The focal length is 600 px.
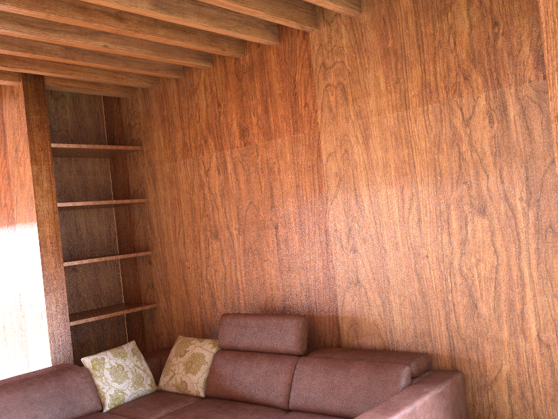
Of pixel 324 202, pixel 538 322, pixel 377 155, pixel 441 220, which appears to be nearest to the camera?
pixel 538 322

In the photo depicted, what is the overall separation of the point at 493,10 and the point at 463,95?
0.39 m

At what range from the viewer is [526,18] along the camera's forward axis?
257 cm

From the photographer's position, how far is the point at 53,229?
12.3 ft

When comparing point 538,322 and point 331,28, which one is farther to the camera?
point 331,28

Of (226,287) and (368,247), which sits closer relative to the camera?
(368,247)

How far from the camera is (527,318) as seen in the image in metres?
2.63

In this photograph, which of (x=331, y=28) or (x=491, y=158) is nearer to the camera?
(x=491, y=158)

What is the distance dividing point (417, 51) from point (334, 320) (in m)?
1.48

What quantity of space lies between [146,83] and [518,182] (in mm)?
2567

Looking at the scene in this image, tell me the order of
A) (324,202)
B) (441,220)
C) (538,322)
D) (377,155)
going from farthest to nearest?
(324,202), (377,155), (441,220), (538,322)

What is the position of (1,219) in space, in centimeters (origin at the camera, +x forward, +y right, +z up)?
(399, -184, -7)

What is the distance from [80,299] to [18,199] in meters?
0.89

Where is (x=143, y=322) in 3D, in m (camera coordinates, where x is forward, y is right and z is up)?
(4.44, -1.00, -0.84)

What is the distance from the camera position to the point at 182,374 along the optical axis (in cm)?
356

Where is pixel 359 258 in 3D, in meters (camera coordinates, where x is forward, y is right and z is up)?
(3.19, 0.43, -0.26)

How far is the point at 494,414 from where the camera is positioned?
2748 millimetres

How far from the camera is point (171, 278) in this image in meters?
4.20

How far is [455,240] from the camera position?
2830mm

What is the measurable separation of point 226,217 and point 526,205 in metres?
1.86

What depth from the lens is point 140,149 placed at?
4.33 m

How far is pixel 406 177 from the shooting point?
2.98 m

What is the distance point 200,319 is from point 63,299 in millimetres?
887
